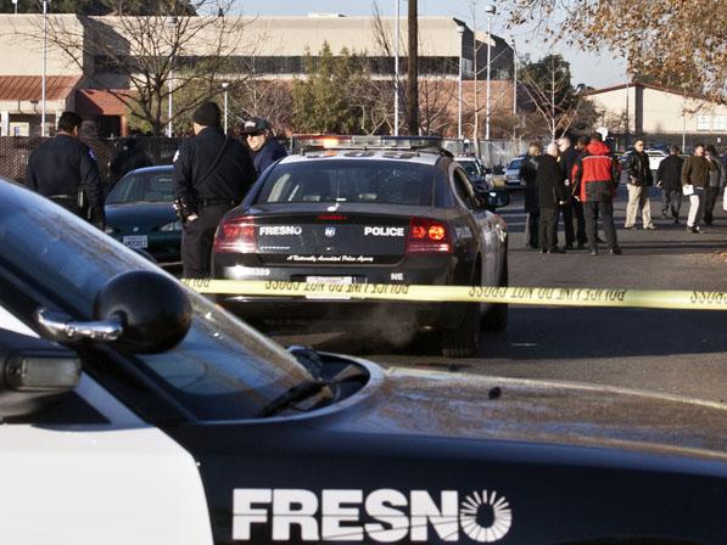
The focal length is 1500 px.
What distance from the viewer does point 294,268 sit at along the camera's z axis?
10863mm

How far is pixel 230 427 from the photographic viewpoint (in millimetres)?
2976

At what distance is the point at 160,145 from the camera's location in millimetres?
32651

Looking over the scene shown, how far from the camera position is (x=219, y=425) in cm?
298

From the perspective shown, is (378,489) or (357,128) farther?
(357,128)

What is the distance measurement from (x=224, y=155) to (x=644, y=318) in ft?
15.7

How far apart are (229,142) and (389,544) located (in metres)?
9.80

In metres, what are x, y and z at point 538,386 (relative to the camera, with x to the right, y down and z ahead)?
(0.46, 0.30, 3.94)

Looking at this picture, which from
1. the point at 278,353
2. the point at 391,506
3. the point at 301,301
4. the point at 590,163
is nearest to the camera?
the point at 391,506

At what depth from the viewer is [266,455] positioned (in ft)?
9.53

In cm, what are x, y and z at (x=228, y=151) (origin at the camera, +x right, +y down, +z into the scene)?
(-112, -100, 1233)

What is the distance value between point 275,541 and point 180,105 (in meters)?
65.5

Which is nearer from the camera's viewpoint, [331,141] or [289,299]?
[289,299]

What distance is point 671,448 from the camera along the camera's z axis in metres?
3.15

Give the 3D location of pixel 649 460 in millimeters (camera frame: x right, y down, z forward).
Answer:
(579, 381, 3032)

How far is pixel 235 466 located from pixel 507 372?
316 inches

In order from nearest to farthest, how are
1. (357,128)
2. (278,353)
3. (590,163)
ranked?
1. (278,353)
2. (590,163)
3. (357,128)

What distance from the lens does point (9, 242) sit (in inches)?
125

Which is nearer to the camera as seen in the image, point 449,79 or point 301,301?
point 301,301

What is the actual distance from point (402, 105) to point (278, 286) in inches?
1804

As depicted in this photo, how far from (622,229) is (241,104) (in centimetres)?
4598

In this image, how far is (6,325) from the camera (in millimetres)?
2941

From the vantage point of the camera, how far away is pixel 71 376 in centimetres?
275
